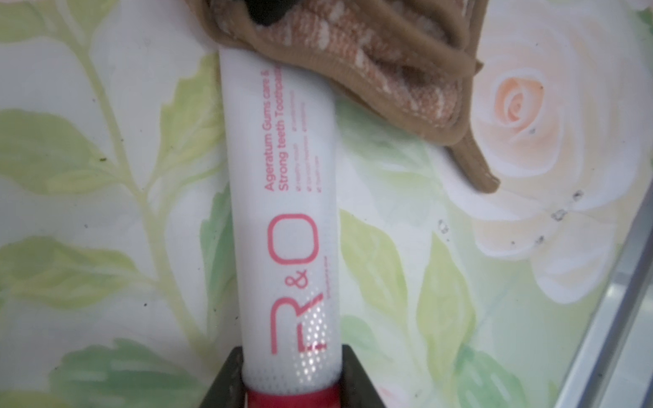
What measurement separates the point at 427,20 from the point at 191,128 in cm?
8.9

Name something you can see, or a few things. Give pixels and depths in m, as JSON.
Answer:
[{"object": "toothpaste tube", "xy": [282, 205], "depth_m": 0.086}, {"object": "floral table mat", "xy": [31, 180], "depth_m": 0.084}]

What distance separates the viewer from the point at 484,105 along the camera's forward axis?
137 millimetres

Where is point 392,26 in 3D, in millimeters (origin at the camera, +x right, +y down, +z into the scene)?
(20, -54, 94)

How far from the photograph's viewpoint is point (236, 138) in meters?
0.092

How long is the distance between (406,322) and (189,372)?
0.268ft

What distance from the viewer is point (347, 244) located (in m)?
0.111

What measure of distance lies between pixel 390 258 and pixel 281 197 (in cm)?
5.4

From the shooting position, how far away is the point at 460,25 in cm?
10.1

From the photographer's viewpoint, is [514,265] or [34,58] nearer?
[34,58]

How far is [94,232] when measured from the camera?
0.286 ft

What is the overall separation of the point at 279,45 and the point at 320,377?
0.097 meters

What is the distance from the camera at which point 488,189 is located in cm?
13.1

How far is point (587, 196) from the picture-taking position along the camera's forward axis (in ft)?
0.478

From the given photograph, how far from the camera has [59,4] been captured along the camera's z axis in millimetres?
92

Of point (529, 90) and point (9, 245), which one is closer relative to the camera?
point (9, 245)

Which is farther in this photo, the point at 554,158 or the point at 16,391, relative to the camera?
the point at 554,158

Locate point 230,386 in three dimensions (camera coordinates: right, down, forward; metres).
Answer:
(-0.026, 0.046, 0.073)
